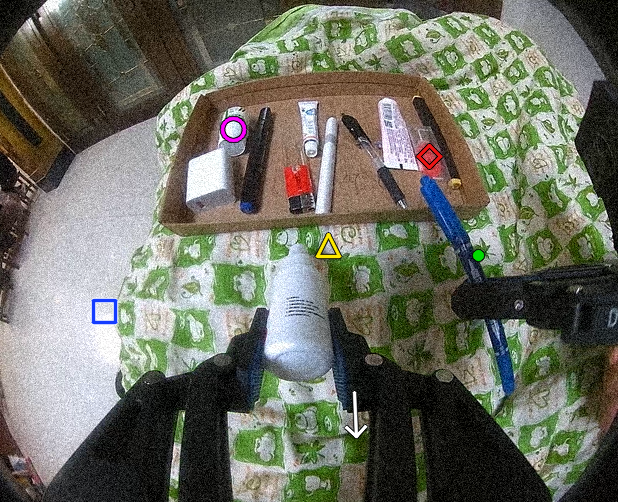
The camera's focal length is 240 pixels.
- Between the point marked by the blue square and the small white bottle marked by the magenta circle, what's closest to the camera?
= small white bottle marked by the magenta circle
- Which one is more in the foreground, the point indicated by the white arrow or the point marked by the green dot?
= point indicated by the white arrow
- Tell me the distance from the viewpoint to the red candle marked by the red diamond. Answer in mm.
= 204
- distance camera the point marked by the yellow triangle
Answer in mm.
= 200
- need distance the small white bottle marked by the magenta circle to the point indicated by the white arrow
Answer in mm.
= 304
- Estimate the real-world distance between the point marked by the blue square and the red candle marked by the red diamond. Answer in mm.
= 1153
